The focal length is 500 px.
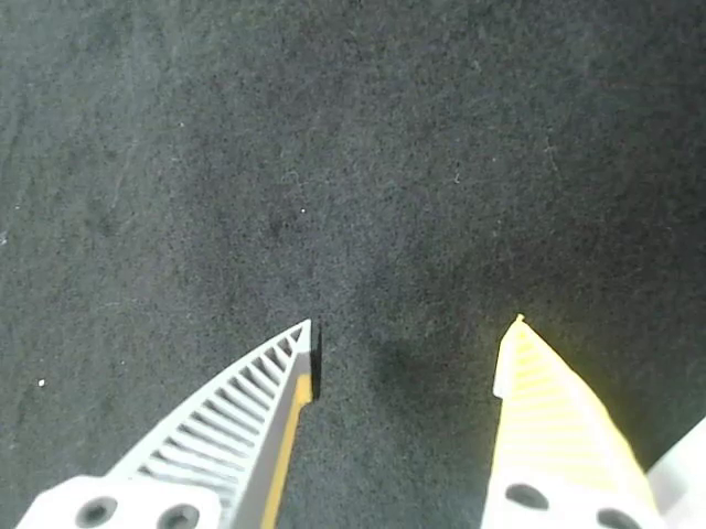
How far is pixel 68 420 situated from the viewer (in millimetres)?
161

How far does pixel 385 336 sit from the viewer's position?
132 millimetres

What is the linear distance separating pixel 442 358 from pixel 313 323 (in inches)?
1.43

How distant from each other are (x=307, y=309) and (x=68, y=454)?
0.094m

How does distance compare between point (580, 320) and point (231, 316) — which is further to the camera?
point (231, 316)

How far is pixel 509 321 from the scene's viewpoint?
4.84 inches

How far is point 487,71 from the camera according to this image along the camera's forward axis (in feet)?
0.428

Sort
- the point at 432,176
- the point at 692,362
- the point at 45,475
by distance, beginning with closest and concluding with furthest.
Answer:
the point at 692,362, the point at 432,176, the point at 45,475

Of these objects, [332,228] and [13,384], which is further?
[13,384]

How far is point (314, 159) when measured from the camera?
14.3 cm

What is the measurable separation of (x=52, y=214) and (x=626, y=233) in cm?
17.5

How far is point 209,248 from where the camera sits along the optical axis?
15.1 cm

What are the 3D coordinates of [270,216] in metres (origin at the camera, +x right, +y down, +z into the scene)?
(-0.024, -0.014, 0.145)

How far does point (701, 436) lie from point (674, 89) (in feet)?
0.259

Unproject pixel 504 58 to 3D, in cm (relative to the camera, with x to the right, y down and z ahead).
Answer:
(3.9, -5.3, 12.9)

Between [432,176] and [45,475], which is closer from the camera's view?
[432,176]

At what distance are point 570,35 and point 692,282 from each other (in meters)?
0.066

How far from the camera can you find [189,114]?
0.157 meters

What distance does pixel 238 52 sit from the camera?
0.153 m

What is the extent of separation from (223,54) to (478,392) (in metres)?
0.124

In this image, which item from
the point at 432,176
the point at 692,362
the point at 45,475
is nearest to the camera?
the point at 692,362

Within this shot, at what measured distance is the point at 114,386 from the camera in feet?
0.515

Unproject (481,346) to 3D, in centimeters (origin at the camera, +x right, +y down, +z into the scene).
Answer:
(3.2, 2.0, 12.4)
